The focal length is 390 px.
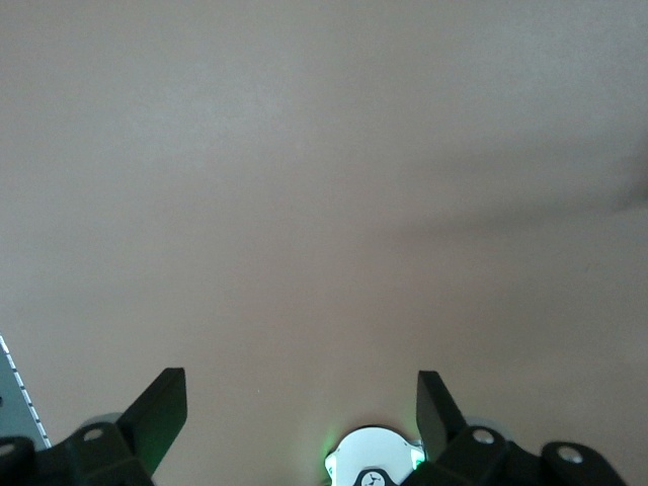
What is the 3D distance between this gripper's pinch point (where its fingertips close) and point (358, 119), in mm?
459

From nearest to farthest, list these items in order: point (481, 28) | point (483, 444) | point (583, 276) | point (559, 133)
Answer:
1. point (483, 444)
2. point (481, 28)
3. point (559, 133)
4. point (583, 276)

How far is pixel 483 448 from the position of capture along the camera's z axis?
99 millimetres

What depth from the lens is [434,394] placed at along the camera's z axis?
12.9cm

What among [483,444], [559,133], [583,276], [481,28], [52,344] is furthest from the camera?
[52,344]

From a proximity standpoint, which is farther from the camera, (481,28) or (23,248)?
(23,248)

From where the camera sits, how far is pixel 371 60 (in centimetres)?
53.0

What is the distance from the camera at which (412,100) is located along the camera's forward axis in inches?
21.28

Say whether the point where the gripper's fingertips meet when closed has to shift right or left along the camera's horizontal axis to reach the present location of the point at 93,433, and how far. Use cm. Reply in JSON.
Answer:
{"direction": "left", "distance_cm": 5.4}

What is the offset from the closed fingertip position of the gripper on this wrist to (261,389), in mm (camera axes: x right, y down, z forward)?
(-103, 183, 511)

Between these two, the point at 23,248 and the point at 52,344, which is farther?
the point at 52,344

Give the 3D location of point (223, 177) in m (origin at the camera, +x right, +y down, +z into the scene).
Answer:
(-0.154, -0.103, 0.582)

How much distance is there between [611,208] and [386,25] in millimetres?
420

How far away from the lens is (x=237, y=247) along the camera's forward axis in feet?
1.998

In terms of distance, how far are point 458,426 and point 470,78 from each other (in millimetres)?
527

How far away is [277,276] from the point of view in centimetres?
61.8

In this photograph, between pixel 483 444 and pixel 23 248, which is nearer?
pixel 483 444

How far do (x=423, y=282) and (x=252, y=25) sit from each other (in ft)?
1.449

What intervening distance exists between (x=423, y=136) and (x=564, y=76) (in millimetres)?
206

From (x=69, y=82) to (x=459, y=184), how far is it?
58.2 cm

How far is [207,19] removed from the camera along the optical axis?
0.528m

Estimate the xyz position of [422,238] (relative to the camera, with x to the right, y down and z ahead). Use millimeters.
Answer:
(144, -13, 590)

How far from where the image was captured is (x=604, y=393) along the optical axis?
2.105 feet

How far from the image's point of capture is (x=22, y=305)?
2.170 ft

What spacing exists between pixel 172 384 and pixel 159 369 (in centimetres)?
60.6

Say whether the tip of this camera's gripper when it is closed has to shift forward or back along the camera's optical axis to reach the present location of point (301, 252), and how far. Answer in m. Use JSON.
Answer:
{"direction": "forward", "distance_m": 0.441}

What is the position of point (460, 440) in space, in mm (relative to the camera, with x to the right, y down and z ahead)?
(35, 52, 104)
